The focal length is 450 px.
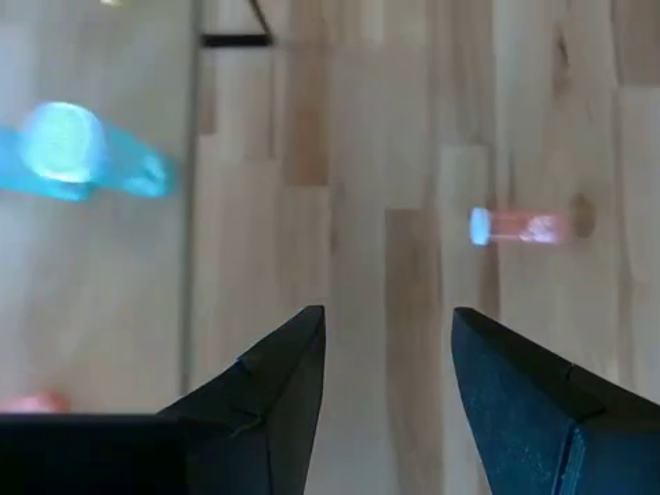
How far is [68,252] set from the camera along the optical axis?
22.3 centimetres

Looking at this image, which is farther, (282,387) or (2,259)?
(2,259)

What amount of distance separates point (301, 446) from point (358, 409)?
0.925 feet

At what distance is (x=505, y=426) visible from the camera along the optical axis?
0.252 ft

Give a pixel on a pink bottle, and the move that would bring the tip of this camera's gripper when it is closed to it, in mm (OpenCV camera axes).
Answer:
(517, 226), offset (128, -36, 225)

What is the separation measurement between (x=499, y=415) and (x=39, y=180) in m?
0.21

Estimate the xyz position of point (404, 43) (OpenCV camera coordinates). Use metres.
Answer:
(0.060, -0.162, 0.351)

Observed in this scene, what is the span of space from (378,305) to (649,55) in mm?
284

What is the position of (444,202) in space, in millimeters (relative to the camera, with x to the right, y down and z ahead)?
(89, -35, 342)

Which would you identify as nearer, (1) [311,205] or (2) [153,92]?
(2) [153,92]

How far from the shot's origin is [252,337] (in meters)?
0.36

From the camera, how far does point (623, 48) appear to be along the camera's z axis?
32.8 centimetres

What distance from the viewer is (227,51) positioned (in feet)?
1.21

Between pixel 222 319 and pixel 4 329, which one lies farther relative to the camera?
pixel 222 319

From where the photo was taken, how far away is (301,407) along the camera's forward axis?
0.08 meters

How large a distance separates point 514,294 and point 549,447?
0.951 feet

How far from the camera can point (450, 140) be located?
34.3cm

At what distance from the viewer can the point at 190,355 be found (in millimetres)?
219
